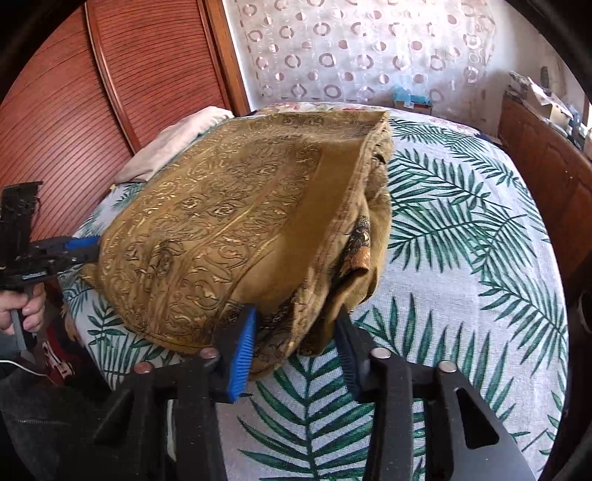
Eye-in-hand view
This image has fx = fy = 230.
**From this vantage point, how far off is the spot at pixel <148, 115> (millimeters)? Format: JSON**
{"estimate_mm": 766}

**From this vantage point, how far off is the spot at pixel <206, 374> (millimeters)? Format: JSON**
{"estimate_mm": 71}

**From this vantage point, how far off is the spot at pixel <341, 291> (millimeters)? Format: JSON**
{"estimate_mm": 116}

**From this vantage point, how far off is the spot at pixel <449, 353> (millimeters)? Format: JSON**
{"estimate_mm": 120}

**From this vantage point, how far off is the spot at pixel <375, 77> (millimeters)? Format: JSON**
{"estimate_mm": 1429}

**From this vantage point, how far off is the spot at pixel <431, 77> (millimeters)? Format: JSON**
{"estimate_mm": 1195}

